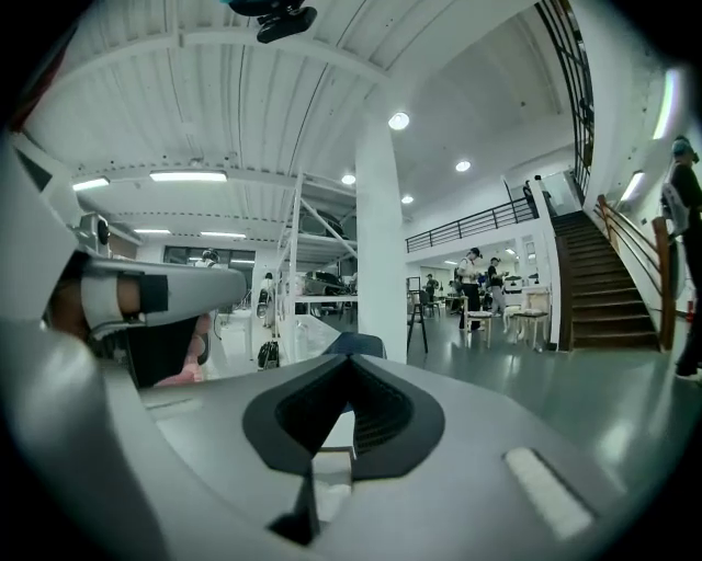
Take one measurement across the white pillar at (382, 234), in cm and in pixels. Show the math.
Physical size ≈ 31.2 cm
Opposite edges: (358, 235), (402, 234)
Size in pixels = √((402 - 358)² + (235 - 234)²) = 44 px
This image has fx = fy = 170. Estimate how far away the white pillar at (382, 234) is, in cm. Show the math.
Distance = focal length · physical size / size in pixels = 170 · 31.2 / 44 = 120.5 cm
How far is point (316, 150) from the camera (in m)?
1.98
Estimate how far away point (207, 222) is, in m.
3.77
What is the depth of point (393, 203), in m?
1.15
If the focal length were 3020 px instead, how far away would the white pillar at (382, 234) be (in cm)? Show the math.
Distance = focal length · physical size / size in pixels = 3020 · 31.2 / 44 = 2141.5 cm
